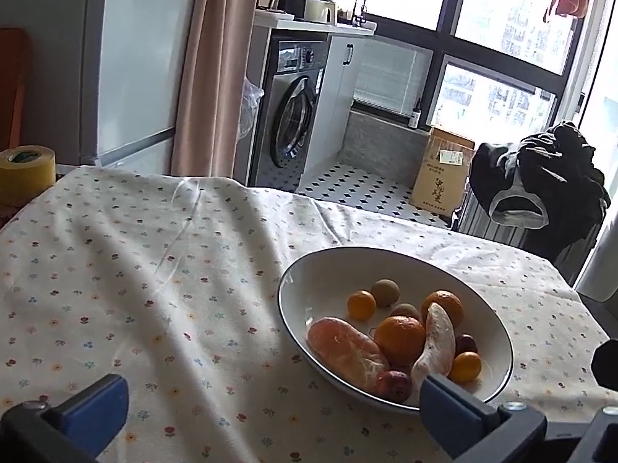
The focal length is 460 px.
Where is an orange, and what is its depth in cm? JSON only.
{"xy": [399, 335], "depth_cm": 34.4}
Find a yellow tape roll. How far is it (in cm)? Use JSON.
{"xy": [25, 174], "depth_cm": 46.7}
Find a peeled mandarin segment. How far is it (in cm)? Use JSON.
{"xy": [344, 349], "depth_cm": 34.4}
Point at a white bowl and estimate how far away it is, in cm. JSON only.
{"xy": [317, 285], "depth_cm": 41.1}
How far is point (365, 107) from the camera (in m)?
2.833
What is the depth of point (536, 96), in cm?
233.8
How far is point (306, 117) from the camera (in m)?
2.085
